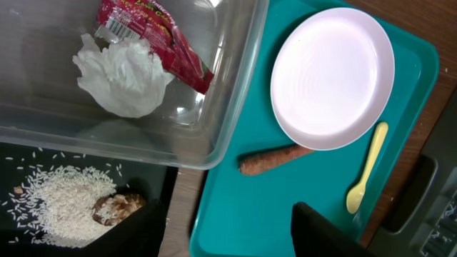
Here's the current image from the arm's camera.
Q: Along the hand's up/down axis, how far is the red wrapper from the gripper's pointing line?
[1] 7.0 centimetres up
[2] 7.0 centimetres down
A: [1]
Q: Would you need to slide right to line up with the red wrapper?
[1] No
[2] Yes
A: [1]
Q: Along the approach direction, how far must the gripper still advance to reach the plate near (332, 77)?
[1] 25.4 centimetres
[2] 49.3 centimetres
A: [1]
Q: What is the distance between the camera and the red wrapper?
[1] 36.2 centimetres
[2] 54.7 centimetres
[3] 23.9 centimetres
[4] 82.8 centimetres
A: [3]
